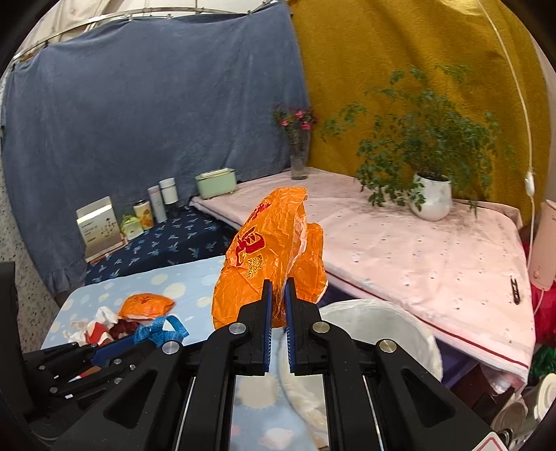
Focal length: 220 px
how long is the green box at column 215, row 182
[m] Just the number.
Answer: 0.193
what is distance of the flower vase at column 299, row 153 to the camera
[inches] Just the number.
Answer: 45.0
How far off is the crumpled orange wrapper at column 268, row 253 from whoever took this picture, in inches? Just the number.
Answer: 5.9
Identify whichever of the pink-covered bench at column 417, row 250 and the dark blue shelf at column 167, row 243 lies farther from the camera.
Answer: dark blue shelf
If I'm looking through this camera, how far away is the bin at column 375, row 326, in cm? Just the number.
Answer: 36.2
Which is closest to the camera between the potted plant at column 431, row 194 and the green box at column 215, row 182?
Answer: potted plant
